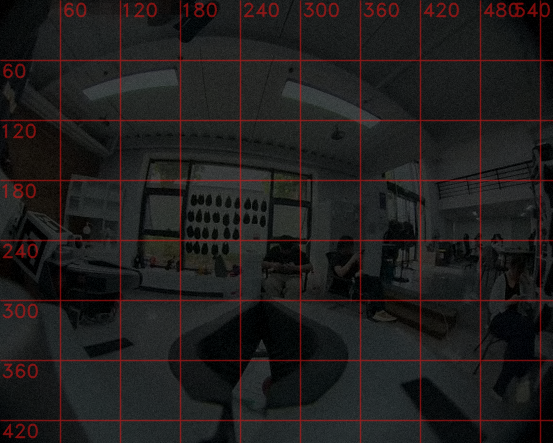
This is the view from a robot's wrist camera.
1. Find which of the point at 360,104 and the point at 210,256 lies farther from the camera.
point at 210,256
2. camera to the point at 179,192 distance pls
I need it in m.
2.58
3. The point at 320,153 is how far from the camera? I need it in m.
2.91
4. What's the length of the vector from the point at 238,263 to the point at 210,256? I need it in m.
0.58
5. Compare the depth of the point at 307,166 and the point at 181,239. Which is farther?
point at 307,166
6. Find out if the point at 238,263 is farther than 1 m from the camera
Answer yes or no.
yes
